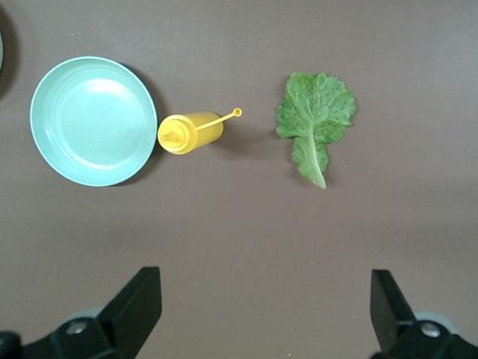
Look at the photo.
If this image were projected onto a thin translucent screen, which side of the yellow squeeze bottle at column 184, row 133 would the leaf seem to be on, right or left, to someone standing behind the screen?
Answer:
left
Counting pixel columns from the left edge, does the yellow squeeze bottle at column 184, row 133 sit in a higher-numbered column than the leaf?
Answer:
no
